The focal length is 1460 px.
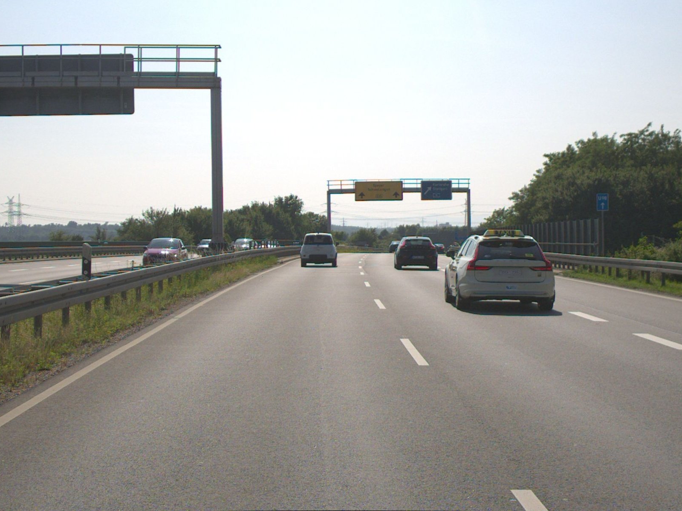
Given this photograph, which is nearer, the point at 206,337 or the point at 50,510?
the point at 50,510

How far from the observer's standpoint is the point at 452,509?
811 cm

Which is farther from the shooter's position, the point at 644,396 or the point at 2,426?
the point at 644,396

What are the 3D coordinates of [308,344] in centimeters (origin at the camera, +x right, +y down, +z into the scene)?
(-44, 120, 1979)

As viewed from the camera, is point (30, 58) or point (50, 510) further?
point (30, 58)

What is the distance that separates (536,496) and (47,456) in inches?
135

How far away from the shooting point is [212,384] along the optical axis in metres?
14.6

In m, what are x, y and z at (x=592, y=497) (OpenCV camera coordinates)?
(1.47, 1.41, 8.56)

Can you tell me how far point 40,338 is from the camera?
58.9 ft

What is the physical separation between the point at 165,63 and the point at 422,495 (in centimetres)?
4413

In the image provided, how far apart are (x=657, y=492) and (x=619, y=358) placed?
9.57 m

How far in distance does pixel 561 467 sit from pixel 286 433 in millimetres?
2385

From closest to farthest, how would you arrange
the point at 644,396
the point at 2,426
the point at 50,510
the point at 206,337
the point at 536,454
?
1. the point at 50,510
2. the point at 536,454
3. the point at 2,426
4. the point at 644,396
5. the point at 206,337

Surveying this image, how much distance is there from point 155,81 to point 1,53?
5.56 metres

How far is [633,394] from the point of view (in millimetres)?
14052

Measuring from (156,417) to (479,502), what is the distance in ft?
13.8

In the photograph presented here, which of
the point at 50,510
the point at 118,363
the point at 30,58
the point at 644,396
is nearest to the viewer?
the point at 50,510

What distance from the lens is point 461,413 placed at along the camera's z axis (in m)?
12.6

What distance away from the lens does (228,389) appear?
1415cm

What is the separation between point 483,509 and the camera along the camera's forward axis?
323 inches

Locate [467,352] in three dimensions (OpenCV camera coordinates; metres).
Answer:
(1.63, 1.24, 18.81)

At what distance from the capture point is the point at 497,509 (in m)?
8.09

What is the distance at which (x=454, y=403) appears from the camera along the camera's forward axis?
1327cm
